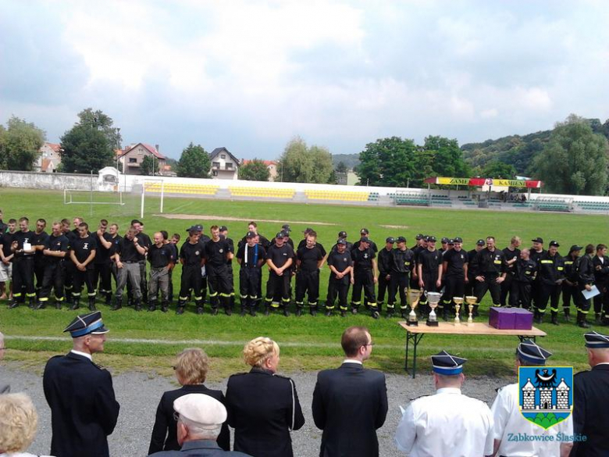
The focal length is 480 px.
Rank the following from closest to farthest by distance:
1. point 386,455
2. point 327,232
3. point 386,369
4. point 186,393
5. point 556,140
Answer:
point 186,393 → point 386,455 → point 386,369 → point 327,232 → point 556,140

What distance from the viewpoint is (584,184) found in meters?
75.2

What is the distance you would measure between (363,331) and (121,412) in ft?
12.0

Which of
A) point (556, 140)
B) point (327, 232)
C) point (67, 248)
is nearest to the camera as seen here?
point (67, 248)

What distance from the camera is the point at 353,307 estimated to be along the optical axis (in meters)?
11.3

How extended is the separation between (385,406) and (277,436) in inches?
34.1

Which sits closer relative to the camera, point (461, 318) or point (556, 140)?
point (461, 318)

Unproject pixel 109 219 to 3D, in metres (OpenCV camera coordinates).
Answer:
(-11.59, -0.56, 28.42)

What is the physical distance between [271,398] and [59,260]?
8.71 meters

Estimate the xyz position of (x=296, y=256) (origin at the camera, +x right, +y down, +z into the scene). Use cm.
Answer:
(-19, 66, 1120)

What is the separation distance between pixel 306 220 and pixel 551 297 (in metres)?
23.5

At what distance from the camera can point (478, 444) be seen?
126 inches

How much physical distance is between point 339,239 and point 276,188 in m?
57.8

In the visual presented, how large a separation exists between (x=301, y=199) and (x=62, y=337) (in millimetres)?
57682

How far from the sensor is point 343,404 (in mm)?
3619

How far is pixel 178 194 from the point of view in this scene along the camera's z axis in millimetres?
61375

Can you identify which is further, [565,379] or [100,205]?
[100,205]

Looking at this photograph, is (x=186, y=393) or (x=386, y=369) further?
(x=386, y=369)

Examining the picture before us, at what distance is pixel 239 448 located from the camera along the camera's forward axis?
3535 mm

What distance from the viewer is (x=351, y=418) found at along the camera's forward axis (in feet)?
11.9

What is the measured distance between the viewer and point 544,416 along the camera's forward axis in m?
3.40

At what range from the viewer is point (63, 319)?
384 inches

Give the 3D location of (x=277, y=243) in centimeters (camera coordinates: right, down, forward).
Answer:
(-62, 34, 1091)
